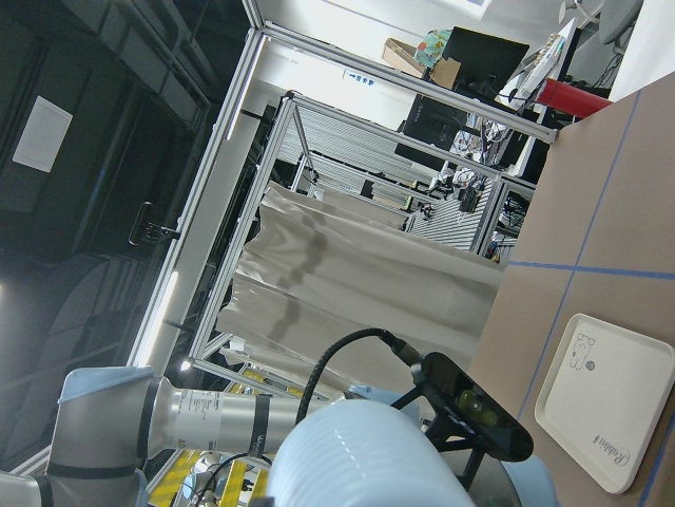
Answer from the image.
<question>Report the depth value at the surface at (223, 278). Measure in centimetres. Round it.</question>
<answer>around 198 centimetres</answer>
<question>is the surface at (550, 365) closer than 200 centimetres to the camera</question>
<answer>yes</answer>
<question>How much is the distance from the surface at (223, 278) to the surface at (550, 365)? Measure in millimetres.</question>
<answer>around 1365 millimetres</answer>
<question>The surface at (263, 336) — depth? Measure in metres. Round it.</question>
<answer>around 2.02 metres</answer>
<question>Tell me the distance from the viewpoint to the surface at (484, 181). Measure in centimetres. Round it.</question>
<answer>around 217 centimetres</answer>
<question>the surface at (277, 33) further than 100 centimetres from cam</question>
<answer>yes</answer>
